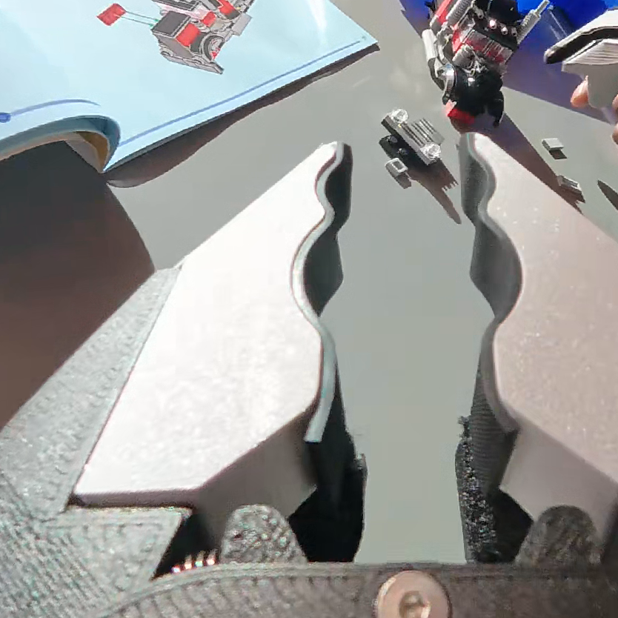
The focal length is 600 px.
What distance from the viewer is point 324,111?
271 millimetres

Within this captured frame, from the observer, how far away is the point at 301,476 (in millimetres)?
78

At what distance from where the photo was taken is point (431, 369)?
0.21 metres

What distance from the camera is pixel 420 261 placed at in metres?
0.24

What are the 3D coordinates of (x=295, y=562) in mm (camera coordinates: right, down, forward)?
(0, 23, 63)

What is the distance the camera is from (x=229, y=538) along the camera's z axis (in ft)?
0.21

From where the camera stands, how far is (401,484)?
188 millimetres

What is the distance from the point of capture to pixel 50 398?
83 millimetres

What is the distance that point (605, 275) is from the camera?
0.280 feet

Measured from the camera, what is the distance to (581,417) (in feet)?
0.23
